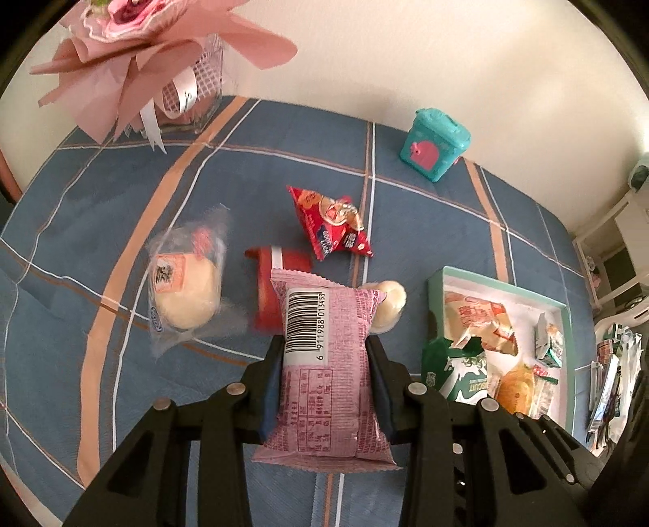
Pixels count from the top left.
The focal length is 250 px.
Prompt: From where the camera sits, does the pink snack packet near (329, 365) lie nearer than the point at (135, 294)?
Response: Yes

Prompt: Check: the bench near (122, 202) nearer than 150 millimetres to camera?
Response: No

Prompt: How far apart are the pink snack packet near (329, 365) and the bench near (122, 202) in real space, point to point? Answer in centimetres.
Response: About 28.8 centimetres

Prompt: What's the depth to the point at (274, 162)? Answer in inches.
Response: About 10.5 inches

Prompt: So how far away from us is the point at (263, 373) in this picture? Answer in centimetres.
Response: About 8.7 centimetres

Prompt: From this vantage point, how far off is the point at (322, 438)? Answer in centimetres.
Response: About 8.5 centimetres

